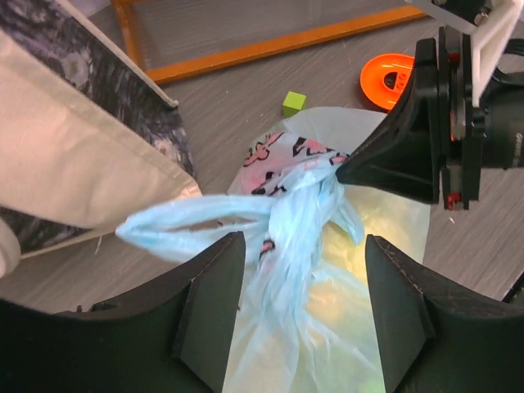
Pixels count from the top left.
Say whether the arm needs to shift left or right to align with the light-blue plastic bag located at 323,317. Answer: right
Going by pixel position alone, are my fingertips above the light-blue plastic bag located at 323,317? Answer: yes
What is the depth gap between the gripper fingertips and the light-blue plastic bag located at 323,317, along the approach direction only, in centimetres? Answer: about 3.3 centimetres
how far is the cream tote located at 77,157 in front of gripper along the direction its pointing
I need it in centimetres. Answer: about 12.2 centimetres
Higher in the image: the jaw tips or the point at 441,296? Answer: the jaw tips
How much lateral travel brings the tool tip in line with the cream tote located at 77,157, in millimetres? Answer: 181 millimetres left
